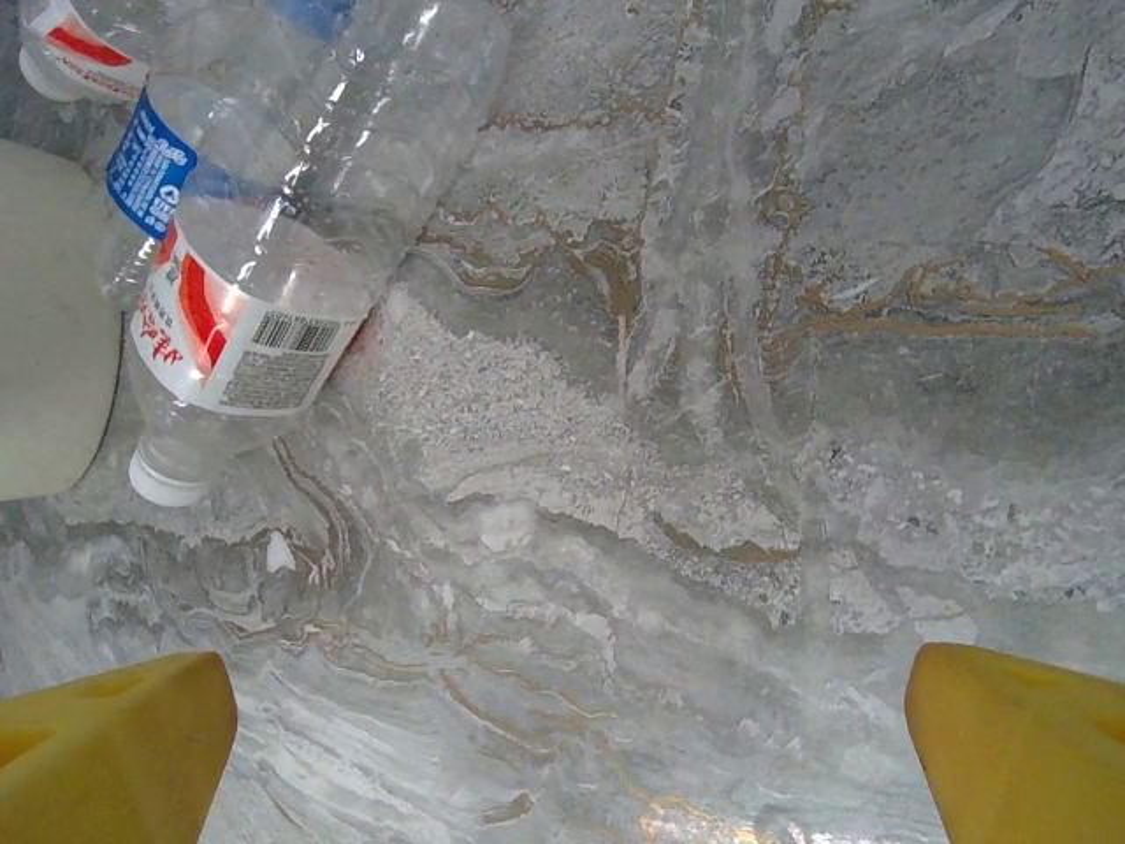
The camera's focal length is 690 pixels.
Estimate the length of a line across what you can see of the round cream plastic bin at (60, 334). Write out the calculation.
Actual span ≈ 20.6 cm
Opposite edges: (60, 159), (60, 491)
Span in pixels = 491 - 159 = 332 px
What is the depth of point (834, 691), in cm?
16.1
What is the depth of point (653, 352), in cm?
19.0
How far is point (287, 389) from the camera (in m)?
0.254
